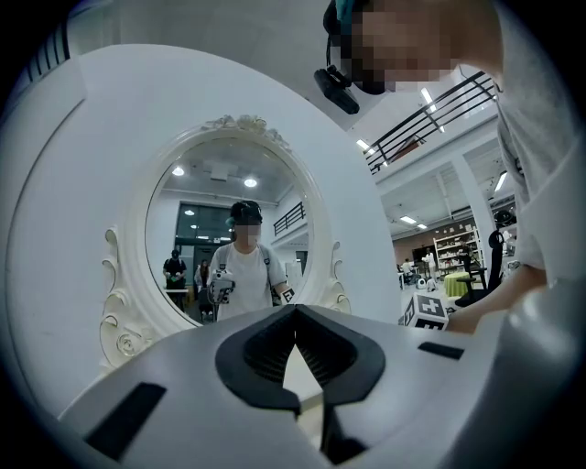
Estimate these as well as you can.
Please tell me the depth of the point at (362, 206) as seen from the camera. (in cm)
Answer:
64.9 centimeters.
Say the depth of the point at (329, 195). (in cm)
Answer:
52.9 centimeters.
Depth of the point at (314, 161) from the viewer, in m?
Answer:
0.551 meters.
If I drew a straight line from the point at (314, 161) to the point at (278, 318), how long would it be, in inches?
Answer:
23.7 inches.
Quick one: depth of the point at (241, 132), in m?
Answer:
0.383 meters.
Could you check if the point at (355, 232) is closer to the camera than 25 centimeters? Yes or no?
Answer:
No.
